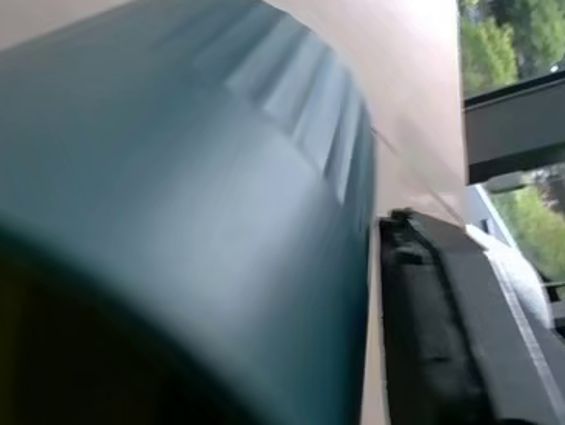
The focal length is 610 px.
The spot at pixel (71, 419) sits 0.082 m from the camera.
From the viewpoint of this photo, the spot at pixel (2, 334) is 0.078 m away.
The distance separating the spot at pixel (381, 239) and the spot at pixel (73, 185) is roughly 0.042 m.
